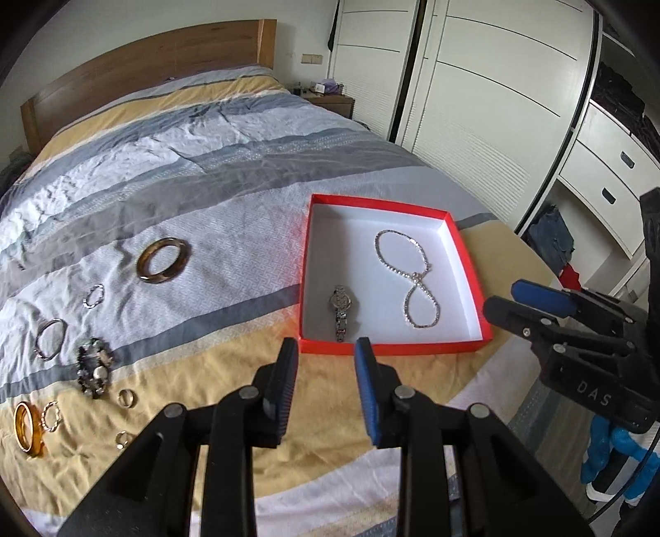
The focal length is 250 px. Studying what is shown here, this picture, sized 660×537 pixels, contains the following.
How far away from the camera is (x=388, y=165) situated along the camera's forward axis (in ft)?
1.637

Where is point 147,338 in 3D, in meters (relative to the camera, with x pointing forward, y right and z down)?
(0.216, -0.192, 0.064)

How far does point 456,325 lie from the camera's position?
273mm

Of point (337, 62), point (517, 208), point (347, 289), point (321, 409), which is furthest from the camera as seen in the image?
point (337, 62)

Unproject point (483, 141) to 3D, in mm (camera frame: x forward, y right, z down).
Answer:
(865, 708, -617)

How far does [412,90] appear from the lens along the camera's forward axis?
1.065m

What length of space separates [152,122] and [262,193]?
2.729ft

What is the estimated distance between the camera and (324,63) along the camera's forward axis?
145.3 cm

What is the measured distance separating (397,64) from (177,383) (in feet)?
5.436

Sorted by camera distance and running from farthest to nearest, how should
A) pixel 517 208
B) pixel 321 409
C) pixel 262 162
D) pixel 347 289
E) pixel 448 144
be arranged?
pixel 448 144
pixel 517 208
pixel 262 162
pixel 347 289
pixel 321 409

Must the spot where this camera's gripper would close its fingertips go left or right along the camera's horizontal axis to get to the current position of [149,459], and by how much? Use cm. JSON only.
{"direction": "left", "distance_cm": 5.0}

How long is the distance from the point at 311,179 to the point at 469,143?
987 mm

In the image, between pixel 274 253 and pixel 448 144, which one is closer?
pixel 274 253

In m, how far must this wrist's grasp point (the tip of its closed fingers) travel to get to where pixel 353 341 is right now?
0.126

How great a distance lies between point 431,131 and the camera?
109.9 cm

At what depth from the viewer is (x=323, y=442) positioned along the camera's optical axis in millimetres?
181

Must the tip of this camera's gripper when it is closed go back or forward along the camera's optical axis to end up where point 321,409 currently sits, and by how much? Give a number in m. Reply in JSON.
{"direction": "forward", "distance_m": 0.071}

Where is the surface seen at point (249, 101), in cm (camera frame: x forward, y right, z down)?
(87.9, -33.9, -77.6)

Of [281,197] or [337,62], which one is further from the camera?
[337,62]

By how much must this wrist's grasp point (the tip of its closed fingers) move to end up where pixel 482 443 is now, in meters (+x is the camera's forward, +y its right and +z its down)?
(-0.081, 0.044, 0.012)

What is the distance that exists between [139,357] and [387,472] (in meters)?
0.262

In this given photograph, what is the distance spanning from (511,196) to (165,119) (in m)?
1.478

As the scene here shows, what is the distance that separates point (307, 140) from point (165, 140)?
1.438 feet

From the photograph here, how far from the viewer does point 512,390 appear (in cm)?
21.5

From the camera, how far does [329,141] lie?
1.874 feet

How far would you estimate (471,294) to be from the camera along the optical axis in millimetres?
277

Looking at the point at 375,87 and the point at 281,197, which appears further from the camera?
the point at 375,87
